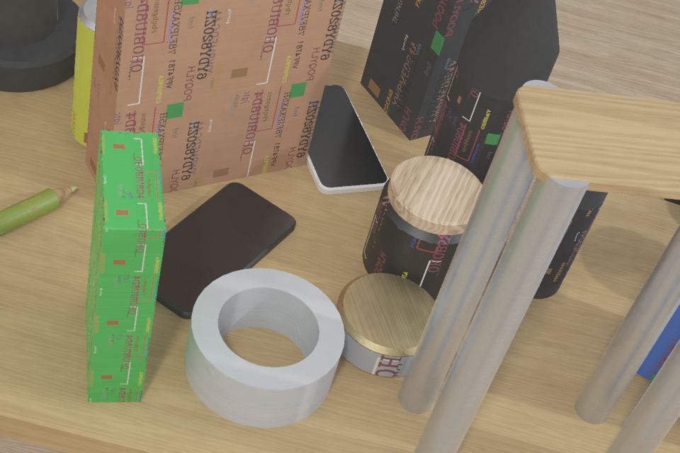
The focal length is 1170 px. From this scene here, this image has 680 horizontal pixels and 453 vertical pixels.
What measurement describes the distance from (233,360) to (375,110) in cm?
39.0

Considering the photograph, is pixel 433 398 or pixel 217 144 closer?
pixel 433 398

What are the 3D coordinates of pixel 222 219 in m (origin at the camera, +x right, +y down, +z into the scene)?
(-0.099, -0.006, 0.989)

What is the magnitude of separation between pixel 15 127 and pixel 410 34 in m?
0.36

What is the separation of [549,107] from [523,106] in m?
0.02

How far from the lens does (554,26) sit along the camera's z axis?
92.5cm

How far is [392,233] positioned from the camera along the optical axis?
0.94 meters

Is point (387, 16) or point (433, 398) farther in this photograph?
point (387, 16)

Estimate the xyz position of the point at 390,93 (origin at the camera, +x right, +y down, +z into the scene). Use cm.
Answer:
(4.9, -12.8, 113.1)

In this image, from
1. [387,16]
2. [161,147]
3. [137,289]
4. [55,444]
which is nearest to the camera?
[137,289]

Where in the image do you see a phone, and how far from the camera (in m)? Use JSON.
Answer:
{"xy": [342, 148], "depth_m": 1.085}

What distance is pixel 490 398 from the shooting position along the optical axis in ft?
3.03

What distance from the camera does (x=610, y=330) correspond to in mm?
1004

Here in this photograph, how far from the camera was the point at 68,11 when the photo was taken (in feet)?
3.60

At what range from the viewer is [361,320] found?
35.69 inches

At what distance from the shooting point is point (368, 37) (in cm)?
282.9

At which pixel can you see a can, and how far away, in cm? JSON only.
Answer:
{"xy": [382, 322], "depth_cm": 91.0}

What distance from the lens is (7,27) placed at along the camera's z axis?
1.03 metres

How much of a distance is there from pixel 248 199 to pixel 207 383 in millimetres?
215
